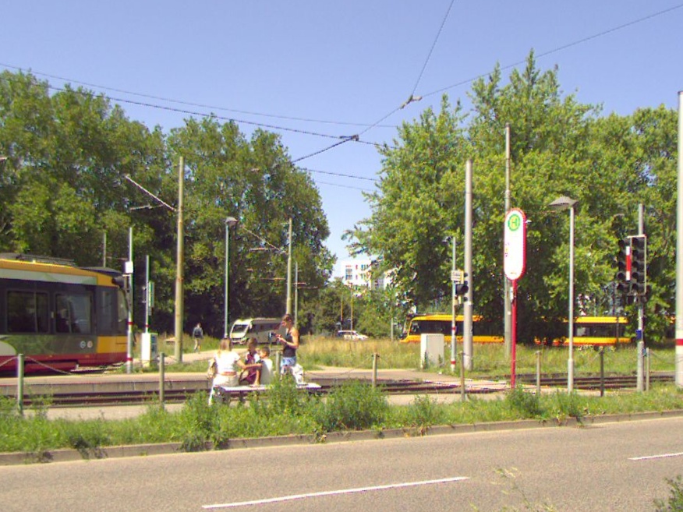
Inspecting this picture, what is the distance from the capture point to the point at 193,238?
80045mm

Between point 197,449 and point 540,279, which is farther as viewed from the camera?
point 540,279

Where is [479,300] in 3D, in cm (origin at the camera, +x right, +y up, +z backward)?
(987, -311, -5523)

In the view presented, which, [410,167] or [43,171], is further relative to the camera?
[43,171]

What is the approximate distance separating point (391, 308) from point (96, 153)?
32.4 metres

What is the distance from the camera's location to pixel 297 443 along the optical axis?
10360mm

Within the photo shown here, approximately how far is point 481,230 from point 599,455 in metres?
43.6

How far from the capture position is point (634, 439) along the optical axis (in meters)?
11.3

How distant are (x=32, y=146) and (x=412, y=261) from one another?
34.6 m

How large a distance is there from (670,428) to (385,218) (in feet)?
158

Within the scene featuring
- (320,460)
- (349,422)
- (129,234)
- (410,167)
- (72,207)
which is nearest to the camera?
(320,460)

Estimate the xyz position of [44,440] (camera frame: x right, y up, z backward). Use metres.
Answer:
(-3.72, -2.22, -9.37)

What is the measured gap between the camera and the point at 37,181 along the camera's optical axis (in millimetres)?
63399

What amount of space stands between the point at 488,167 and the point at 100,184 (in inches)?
1620

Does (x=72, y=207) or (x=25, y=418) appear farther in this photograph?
(x=72, y=207)

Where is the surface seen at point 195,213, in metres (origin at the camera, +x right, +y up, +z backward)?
(-14.77, 4.01, -77.60)

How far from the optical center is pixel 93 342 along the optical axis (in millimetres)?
24301

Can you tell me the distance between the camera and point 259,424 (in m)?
11.0

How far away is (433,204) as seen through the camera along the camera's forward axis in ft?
185

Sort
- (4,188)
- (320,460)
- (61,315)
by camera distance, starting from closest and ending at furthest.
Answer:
1. (320,460)
2. (61,315)
3. (4,188)

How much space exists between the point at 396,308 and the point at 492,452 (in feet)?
171

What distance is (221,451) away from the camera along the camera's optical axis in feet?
32.4

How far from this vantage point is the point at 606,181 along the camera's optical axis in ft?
187
